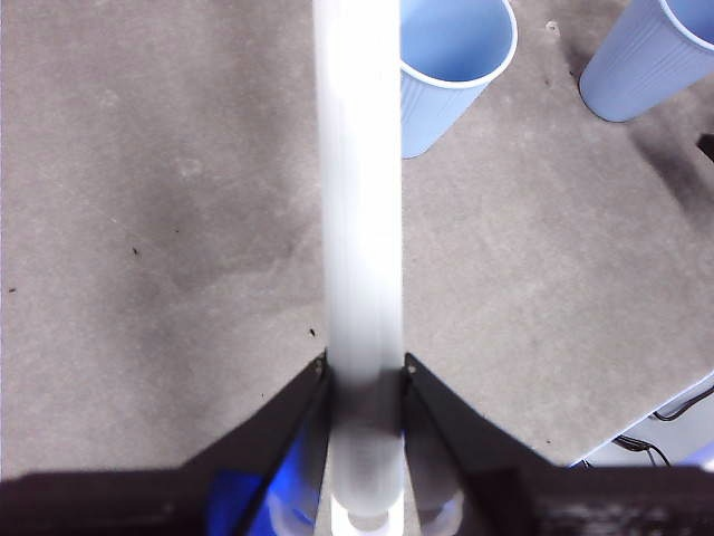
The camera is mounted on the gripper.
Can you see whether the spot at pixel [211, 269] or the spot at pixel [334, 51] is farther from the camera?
The spot at pixel [211, 269].
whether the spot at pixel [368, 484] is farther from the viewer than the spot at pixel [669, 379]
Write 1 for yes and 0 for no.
0
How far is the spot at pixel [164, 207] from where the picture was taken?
33.4 cm.
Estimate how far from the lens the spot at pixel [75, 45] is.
35.3 cm.
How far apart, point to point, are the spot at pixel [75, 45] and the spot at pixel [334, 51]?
33.6 cm.
